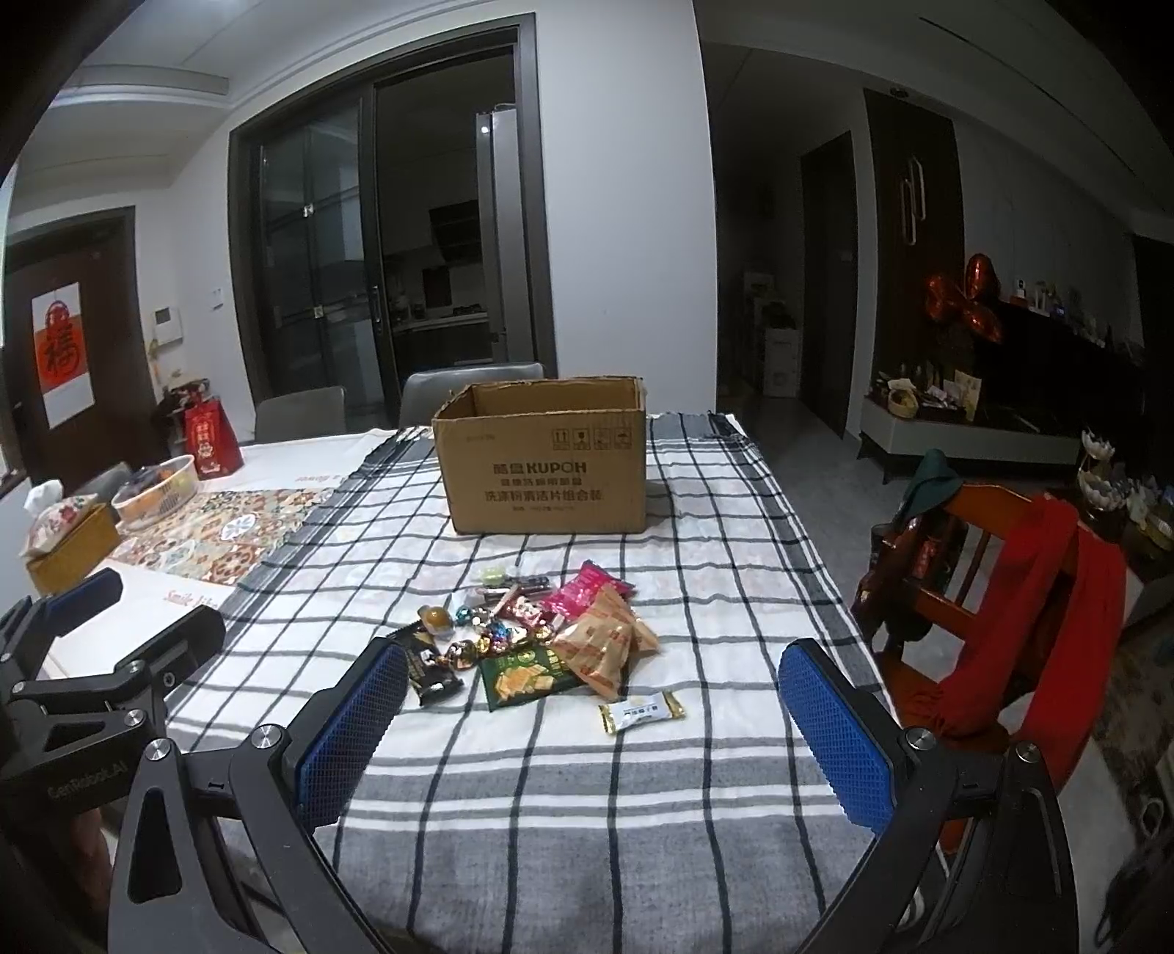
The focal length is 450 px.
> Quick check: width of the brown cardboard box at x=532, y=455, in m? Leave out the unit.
0.227
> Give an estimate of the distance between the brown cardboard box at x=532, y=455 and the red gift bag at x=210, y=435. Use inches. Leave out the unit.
35.9
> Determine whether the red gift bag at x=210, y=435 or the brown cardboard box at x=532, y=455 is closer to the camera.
brown cardboard box
